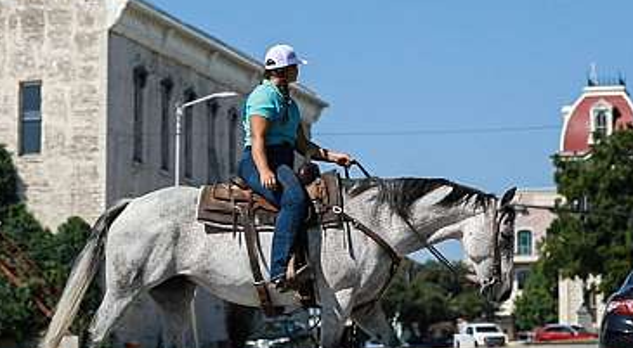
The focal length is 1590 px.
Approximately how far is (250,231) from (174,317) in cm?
114

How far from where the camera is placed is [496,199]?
1246cm

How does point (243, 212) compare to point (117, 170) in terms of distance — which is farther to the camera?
point (117, 170)

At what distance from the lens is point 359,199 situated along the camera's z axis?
12285 mm

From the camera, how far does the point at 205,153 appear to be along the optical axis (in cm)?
6457

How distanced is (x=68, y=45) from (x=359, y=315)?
146 ft

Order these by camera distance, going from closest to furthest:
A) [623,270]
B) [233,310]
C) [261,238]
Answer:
[261,238]
[233,310]
[623,270]

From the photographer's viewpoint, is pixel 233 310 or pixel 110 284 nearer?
pixel 110 284

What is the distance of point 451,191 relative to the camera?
1250 centimetres

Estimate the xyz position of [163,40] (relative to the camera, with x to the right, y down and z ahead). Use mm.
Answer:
(-5767, -5048, 60023)

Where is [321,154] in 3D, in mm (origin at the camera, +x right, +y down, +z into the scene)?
(41, -153, 12746)

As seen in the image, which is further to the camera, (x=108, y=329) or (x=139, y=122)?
(x=139, y=122)

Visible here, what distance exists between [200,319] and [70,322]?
166 ft

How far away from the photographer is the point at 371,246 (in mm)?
12090

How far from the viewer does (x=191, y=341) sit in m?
60.7

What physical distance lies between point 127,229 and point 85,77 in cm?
4345

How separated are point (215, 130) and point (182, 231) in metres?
53.6

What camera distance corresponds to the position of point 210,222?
40.5ft

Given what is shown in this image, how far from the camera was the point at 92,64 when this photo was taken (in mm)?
55312

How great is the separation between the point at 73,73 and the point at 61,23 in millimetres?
1882

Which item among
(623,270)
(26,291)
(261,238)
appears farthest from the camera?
(623,270)

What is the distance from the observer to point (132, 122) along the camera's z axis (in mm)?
57466

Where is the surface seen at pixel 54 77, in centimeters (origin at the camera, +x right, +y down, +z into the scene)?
(-924, -343, 5588)
